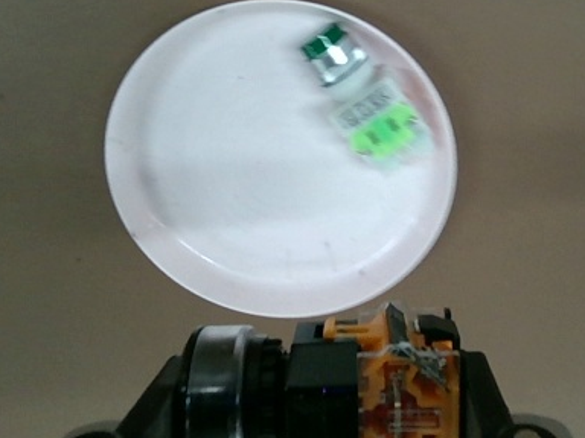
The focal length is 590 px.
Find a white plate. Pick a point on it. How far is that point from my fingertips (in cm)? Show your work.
Where the fingertips would meet: at (328, 378), depth ≈ 16.4 cm
White plate: at (241, 190), depth ≈ 33.7 cm
Forward = object depth - fingertip depth = 33.7 - 16.4 = 17.3 cm
Right of the fingertips ≈ -6.1 cm
Down from the fingertips ≈ -4.2 cm
Straight-line distance = √(forward² + right² + down²) = √(17.3² + (-6.1)² + (-4.2)²) = 18.8 cm
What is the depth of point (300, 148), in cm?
32.8
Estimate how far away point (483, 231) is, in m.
0.354
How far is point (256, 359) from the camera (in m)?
0.139
